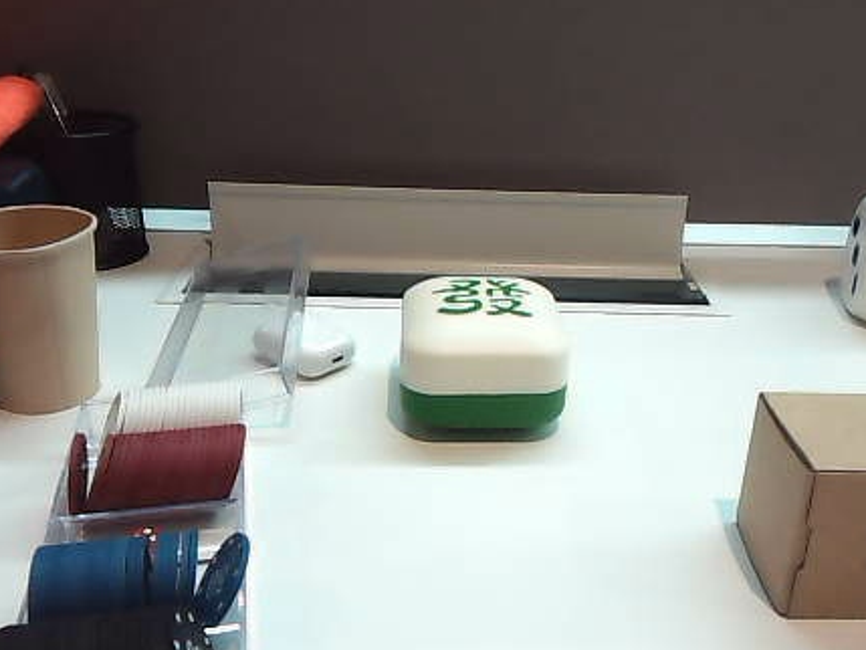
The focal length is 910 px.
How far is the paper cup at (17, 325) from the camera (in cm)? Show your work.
Actual size ~ 10.8 cm
Endpoints: (15, 207), (19, 413)
Size in the image = sqrt((19 - 15)**2 + (413 - 207)**2) = 206 px
Distance = focal length * actual size / size in the image = 910 * 10.8 / 206 = 47.7 cm
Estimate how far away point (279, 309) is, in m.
0.608
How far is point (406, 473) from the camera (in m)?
0.441
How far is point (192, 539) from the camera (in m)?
0.327
